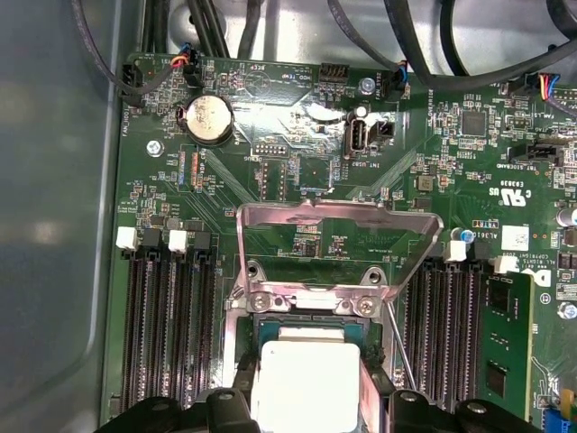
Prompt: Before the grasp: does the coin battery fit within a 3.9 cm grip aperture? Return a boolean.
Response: True

